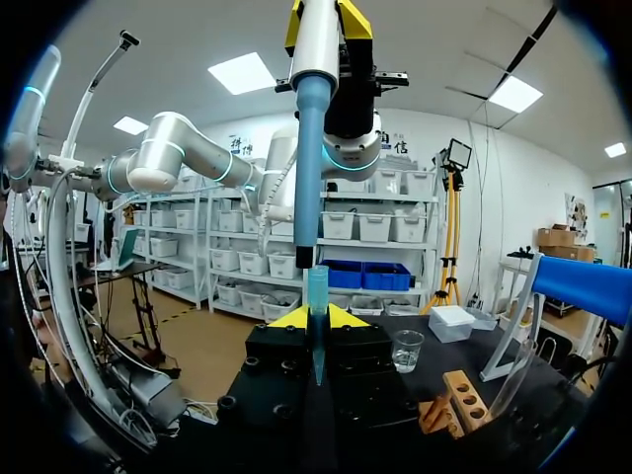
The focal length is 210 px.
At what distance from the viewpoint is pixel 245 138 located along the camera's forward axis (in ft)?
8.503

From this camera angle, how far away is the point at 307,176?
83 mm

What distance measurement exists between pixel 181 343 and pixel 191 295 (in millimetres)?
961

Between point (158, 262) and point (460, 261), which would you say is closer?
point (460, 261)

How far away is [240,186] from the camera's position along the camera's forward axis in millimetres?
629

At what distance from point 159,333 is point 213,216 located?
153.0cm

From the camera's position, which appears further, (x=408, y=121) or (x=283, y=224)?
(x=408, y=121)

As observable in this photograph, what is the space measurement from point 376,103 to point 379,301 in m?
2.330

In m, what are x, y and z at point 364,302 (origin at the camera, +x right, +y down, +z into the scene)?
(0.472, 0.757, 2.076)

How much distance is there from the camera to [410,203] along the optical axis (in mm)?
2005

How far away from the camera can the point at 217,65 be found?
137.8cm

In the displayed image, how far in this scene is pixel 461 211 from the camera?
82.33 inches

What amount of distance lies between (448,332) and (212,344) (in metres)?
1.789

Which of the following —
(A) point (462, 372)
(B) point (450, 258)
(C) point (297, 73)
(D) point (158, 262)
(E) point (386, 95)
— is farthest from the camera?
(D) point (158, 262)

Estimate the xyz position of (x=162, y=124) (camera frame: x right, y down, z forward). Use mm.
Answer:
(-350, -236, 318)

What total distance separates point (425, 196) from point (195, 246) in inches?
96.56

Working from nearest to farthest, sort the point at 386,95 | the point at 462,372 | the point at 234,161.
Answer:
the point at 462,372
the point at 234,161
the point at 386,95

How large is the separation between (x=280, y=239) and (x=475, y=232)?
2290 millimetres

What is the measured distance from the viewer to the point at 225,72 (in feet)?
4.985

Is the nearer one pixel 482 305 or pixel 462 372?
pixel 462 372

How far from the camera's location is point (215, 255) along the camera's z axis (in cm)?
205.0

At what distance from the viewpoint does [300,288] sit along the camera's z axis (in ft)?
7.131

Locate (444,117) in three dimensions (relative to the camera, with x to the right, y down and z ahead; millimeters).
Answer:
(1672, -1528, 2116)
